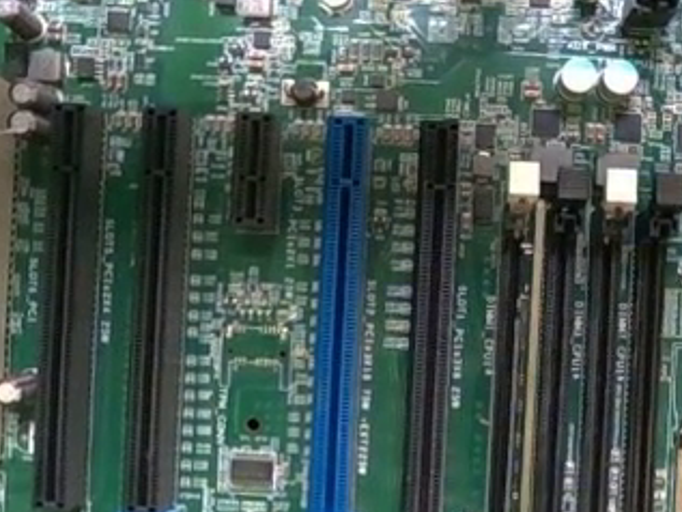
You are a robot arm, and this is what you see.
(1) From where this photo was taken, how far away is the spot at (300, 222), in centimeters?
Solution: Approximately 19.8 centimeters
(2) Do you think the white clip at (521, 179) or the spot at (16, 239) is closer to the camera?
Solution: The white clip at (521, 179)
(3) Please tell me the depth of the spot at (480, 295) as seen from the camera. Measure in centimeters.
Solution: Approximately 19.2 centimeters
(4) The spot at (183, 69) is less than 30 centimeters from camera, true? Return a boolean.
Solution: True
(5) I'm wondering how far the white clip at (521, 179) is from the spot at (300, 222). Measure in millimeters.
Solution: Approximately 53 millimeters
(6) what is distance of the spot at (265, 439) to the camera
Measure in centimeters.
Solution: Approximately 19.6 centimeters
